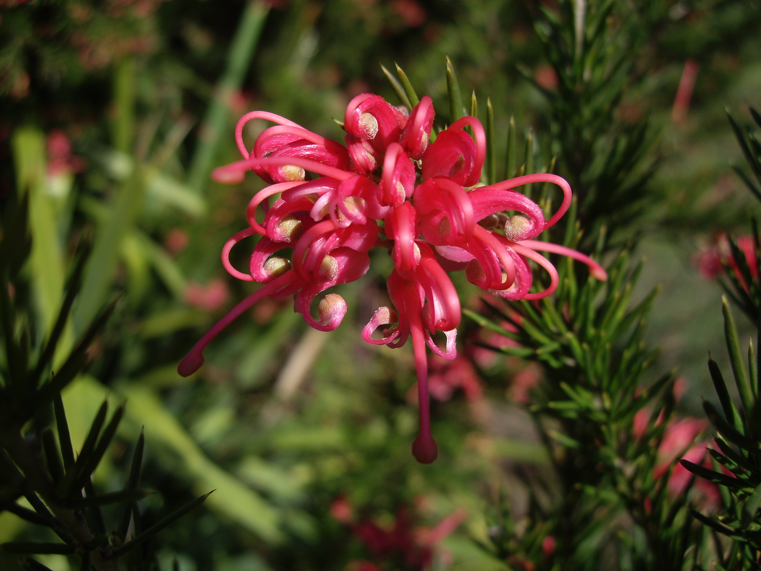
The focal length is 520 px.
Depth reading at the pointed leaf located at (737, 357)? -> 5.7 centimetres.
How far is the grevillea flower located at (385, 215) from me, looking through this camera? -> 6.2 centimetres.
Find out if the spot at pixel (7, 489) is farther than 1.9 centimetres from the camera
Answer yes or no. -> Yes.
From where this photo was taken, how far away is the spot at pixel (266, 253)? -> 6.7 centimetres.
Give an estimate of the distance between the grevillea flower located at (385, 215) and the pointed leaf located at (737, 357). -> 4.2 centimetres.
